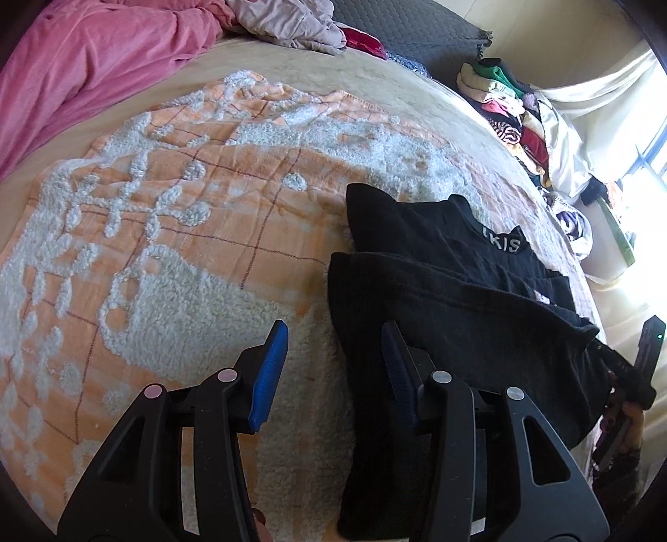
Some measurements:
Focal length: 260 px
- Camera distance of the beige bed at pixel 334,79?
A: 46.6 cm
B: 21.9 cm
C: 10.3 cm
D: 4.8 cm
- A
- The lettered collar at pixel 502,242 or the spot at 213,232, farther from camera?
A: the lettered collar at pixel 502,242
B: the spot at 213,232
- A
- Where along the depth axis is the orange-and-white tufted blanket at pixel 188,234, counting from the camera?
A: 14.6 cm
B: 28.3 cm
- A
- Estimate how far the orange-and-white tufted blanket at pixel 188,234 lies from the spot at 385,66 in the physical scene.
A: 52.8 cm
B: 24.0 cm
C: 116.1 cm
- C
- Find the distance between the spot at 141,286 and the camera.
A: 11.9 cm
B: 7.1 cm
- A
